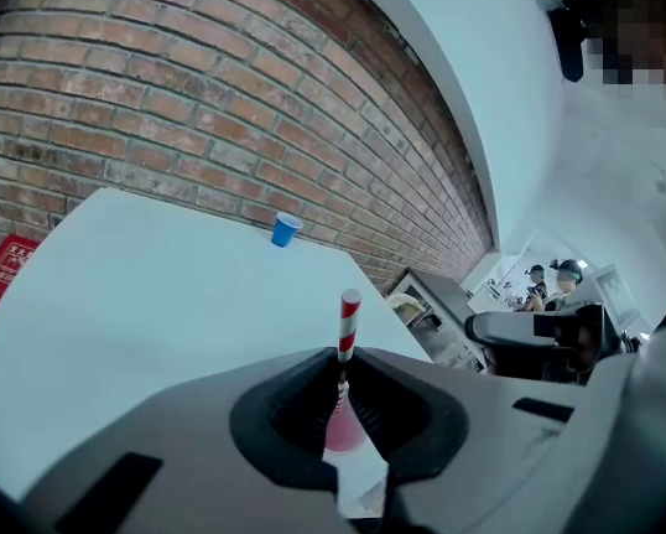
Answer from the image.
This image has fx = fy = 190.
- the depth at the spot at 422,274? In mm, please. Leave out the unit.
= 1301
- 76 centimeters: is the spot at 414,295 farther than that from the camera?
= yes
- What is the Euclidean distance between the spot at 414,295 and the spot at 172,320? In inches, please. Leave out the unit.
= 51.5
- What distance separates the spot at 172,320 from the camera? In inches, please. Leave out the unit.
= 8.5
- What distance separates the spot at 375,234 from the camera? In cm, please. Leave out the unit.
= 84.6
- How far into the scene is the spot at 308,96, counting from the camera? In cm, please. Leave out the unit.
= 37.2
